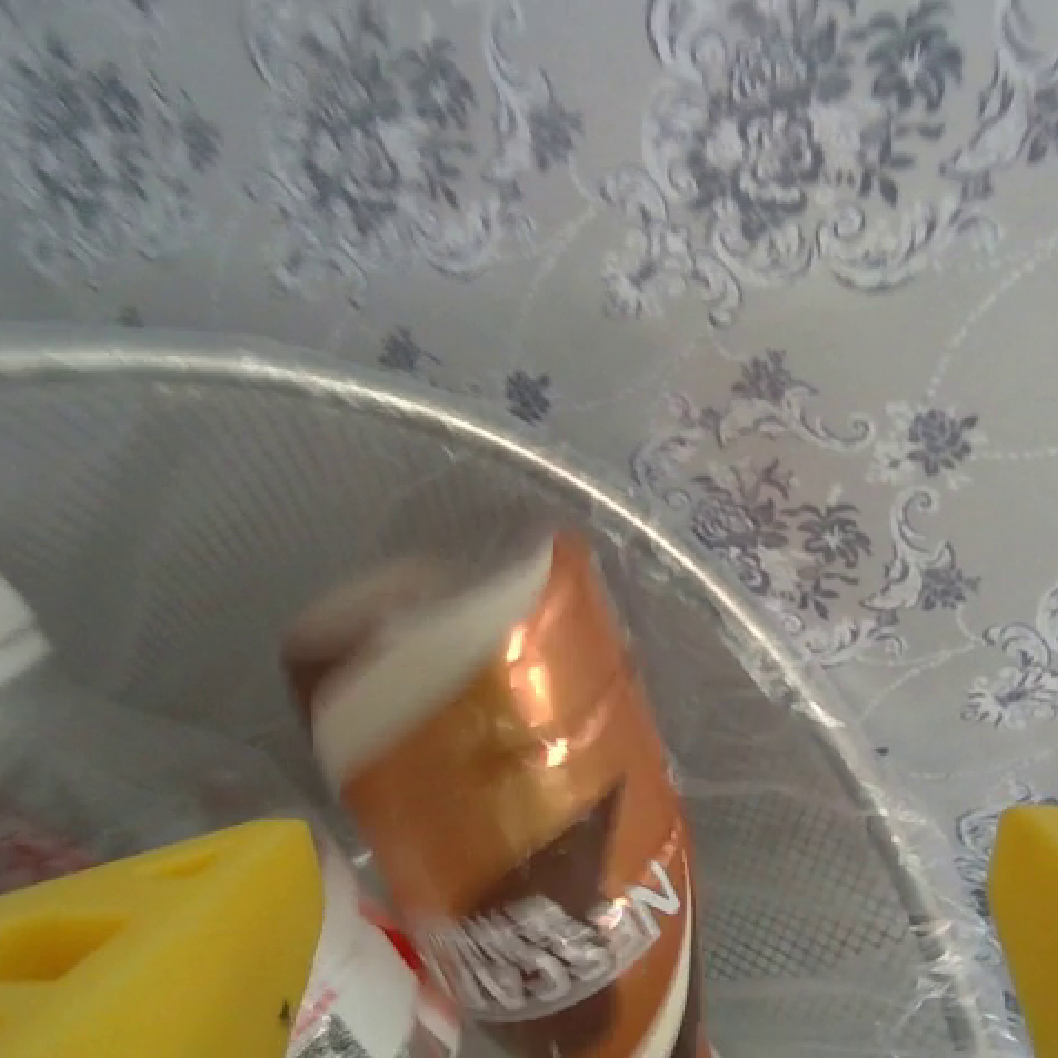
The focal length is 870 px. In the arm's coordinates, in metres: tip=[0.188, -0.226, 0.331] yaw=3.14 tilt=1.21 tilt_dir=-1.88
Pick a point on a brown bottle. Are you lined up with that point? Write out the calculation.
Brown bottle: pixel (472, 696)
Spot straight below the gripper: (352, 976)
Error right in the image ≈ -0.002 m
Error up in the image ≈ 0.035 m
Image right, in the arm's axes = (cos(yaw), sin(yaw)) = (cos(3.14), sin(3.14)) = (-1.000, 0.002)
Image up, in the arm's axes = (-sin(yaw), cos(yaw)) = (-0.002, -1.000)
Move = error right × image right + error up × image up = -0.002 × (-1.000, 0.002) + 0.035 × (-0.002, -1.000) = (0.002, -0.035) m
Goal = tip + move = (0.188, -0.226) + (0.002, -0.035) = (0.190, -0.261) m
Length of the move = √(0.002² + (-0.035)²) = 0.035 m
Lined up (within 0.02 m)? 0.035 ≥ 0.02, so no
